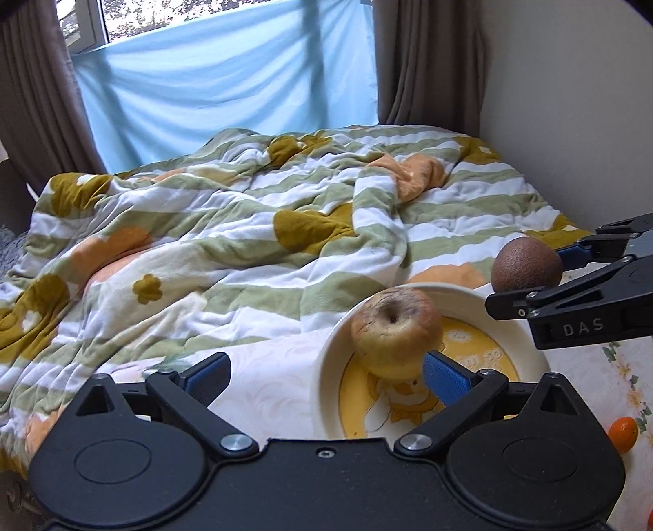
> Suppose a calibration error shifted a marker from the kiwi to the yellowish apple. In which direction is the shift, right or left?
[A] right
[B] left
[B]
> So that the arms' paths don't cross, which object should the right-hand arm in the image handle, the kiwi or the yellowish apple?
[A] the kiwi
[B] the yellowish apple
[A]
